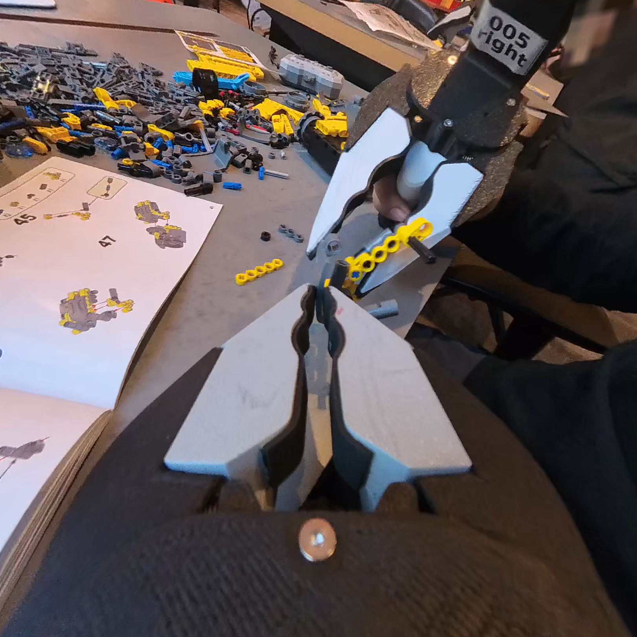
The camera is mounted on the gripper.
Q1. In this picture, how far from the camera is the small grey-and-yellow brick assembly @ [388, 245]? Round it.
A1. 7 inches

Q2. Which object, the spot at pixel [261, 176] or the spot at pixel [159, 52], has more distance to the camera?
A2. the spot at pixel [159, 52]

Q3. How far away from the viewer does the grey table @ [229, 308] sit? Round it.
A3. 8 inches

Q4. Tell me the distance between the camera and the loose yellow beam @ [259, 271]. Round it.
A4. 9 inches

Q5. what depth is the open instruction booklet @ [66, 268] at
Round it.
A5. 7 inches

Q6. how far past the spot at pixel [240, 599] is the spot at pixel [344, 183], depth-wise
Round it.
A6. 5 inches

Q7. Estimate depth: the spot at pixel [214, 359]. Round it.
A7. 4 inches

